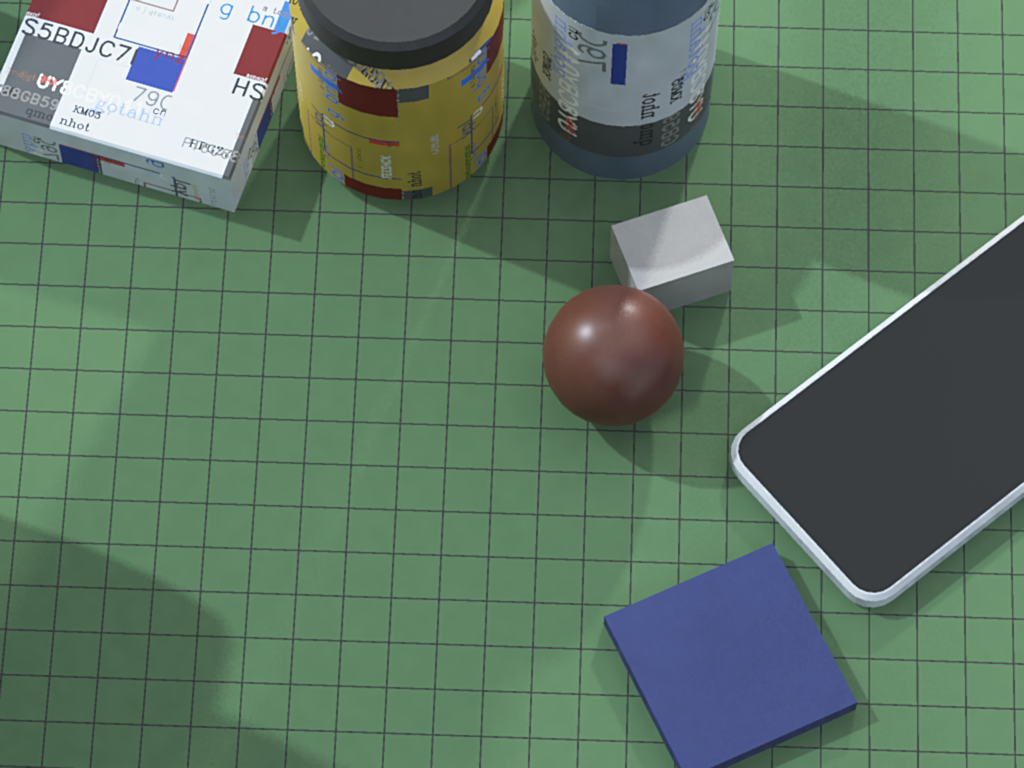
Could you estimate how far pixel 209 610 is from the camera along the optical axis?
120.2 centimetres

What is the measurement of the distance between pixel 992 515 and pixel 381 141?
0.216 meters

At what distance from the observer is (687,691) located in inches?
46.62

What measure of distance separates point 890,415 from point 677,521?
7.3 centimetres

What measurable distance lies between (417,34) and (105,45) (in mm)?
130

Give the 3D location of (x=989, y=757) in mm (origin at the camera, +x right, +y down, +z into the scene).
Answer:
(140, 110, 1183)

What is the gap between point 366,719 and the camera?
118.7 cm

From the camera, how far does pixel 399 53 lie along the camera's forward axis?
46.21 inches

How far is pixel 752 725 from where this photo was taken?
118.0 centimetres

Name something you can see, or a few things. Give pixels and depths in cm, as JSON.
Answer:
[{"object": "block", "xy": [674, 254], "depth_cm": 122.8}]

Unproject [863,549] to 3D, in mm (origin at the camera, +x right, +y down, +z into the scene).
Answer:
(105, 49, 1201)

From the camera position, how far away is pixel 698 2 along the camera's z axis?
1179 mm

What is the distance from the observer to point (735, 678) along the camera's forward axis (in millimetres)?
1186

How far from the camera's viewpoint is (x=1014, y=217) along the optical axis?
1.257 m

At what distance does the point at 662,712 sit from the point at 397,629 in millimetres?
84
